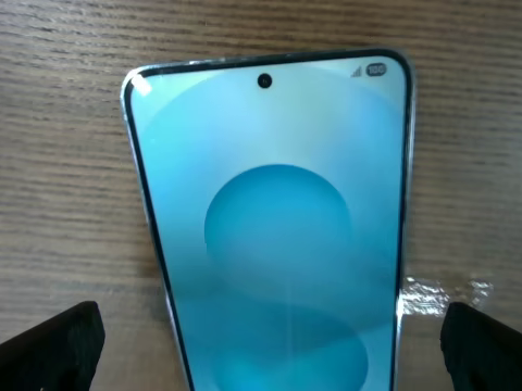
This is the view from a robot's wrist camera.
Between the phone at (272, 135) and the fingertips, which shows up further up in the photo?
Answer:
the phone at (272, 135)
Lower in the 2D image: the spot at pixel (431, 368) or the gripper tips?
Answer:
the spot at pixel (431, 368)
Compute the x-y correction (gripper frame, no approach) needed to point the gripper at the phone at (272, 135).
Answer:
left 0.0 centimeters, up 4.7 centimeters
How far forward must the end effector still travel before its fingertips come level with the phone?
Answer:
1.4 centimeters
